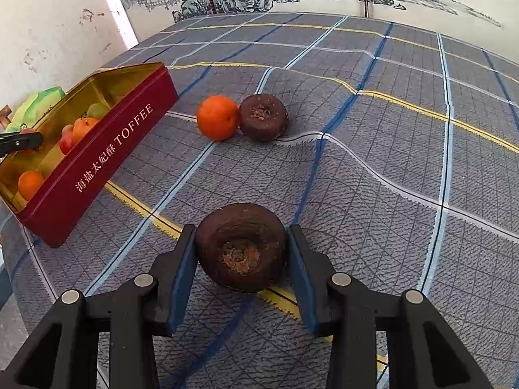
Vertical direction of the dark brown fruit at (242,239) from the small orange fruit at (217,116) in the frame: down
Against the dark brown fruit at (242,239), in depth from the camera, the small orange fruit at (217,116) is farther.
